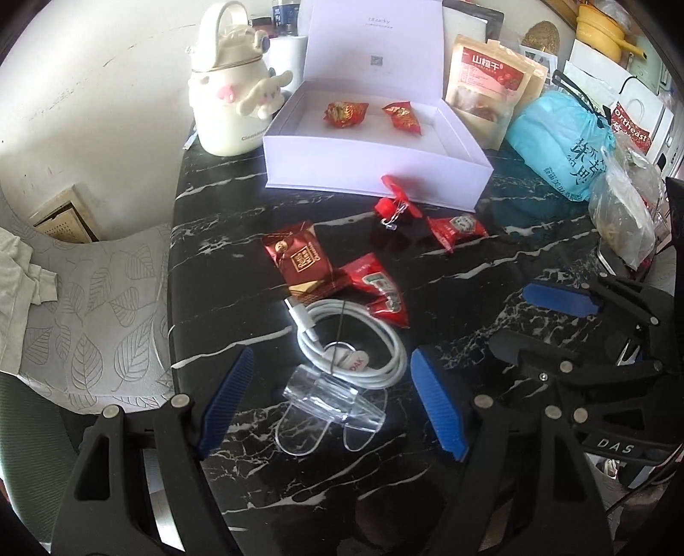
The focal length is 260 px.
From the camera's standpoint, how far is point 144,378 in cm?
38.1

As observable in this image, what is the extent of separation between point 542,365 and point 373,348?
0.346 feet

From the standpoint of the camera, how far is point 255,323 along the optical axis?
6.72 inches

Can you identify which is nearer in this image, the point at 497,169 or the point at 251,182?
the point at 251,182

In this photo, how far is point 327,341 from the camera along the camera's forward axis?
0.166 meters

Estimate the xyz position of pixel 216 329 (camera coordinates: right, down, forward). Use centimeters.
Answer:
(-8.1, 3.8, 16.6)

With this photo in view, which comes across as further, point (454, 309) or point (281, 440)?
point (454, 309)

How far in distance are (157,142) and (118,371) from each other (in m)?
0.527

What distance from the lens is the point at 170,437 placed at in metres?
0.052

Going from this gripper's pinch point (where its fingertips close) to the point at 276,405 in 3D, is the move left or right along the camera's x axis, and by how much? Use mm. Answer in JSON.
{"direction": "left", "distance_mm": 34}

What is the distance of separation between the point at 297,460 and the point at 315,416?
0.030 m

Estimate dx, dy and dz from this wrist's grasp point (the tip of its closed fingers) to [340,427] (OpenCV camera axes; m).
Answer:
(0.005, 0.055, 0.006)

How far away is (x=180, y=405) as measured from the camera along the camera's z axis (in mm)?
66

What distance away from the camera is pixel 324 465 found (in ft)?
0.402

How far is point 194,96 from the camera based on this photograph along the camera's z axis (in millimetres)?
204

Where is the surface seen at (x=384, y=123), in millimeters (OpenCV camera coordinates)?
(78, -227, 344)

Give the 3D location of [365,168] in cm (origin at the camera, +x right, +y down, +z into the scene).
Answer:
(2.9, -9.6, 22.2)

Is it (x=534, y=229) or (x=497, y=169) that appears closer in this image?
(x=534, y=229)

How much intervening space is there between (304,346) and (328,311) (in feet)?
0.106

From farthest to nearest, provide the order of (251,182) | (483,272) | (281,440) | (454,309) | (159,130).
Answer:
(159,130) → (251,182) → (483,272) → (454,309) → (281,440)

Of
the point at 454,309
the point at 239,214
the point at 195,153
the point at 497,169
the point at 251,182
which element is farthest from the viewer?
the point at 497,169

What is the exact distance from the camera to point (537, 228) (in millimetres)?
247

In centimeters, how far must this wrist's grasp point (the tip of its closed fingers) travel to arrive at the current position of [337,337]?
3.8

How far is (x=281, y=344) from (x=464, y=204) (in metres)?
0.221

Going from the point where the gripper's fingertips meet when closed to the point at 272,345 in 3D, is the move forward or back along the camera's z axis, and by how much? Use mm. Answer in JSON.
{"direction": "forward", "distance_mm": 32}

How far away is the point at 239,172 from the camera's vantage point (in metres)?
0.264

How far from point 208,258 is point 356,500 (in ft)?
0.672
